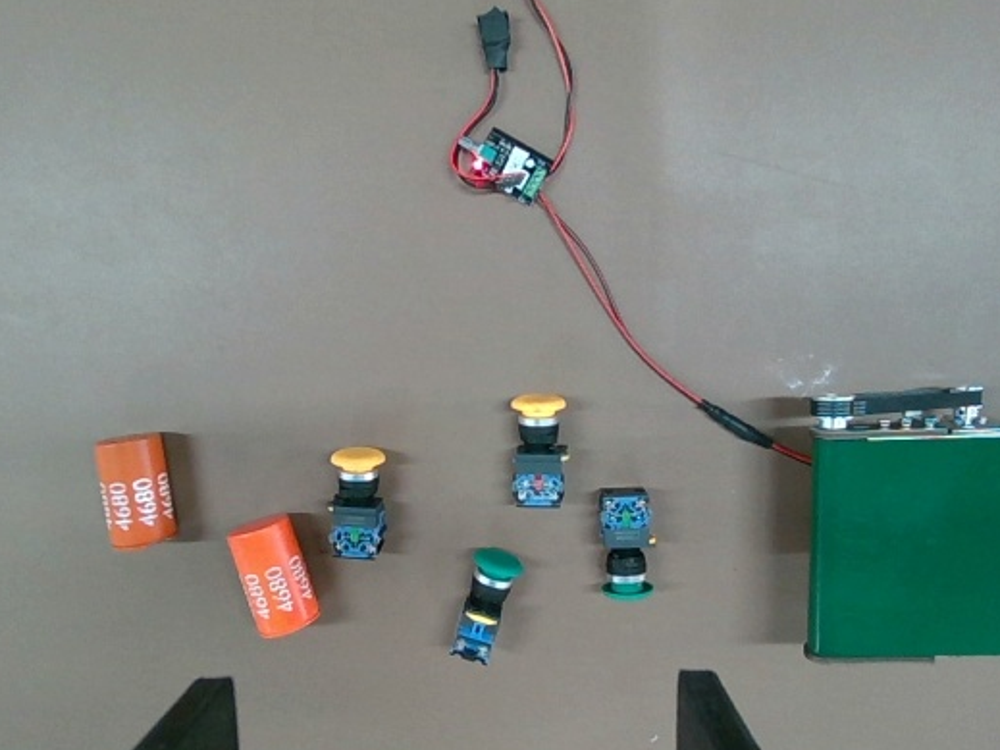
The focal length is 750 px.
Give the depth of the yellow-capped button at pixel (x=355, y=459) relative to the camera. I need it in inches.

approximately 21.1 inches

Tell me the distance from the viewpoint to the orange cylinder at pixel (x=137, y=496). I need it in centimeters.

approximately 53.7 centimeters

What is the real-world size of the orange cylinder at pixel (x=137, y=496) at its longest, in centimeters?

approximately 8.0 centimeters

